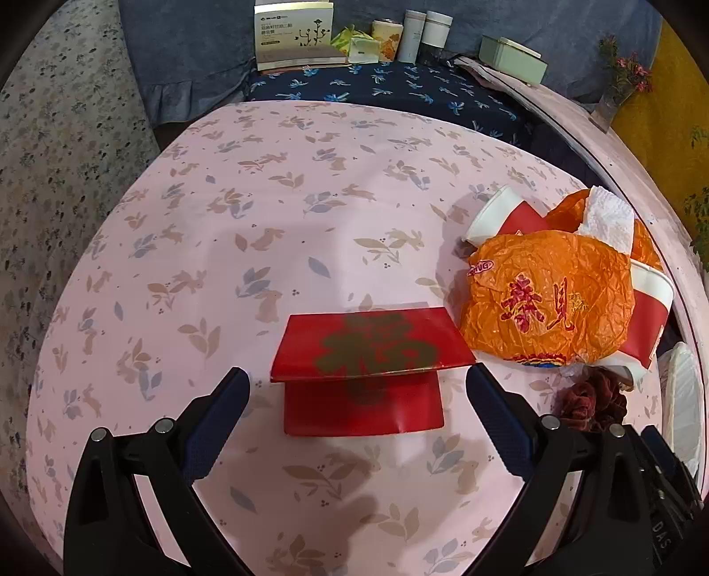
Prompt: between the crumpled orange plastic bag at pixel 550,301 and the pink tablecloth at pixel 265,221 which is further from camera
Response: Of the crumpled orange plastic bag at pixel 550,301 and the pink tablecloth at pixel 265,221, the more remote from the camera is the pink tablecloth.

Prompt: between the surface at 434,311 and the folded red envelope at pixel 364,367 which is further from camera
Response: Of the surface at 434,311 and the folded red envelope at pixel 364,367, the more remote from the camera is the surface at 434,311.

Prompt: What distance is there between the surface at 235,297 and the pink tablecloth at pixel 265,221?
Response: The vector from the surface at 235,297 to the pink tablecloth at pixel 265,221 has a length of 0.068 metres.

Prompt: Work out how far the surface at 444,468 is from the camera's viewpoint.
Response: The surface at 444,468 appears at a camera distance of 0.126 metres.

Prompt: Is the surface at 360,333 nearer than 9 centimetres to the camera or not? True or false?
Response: false

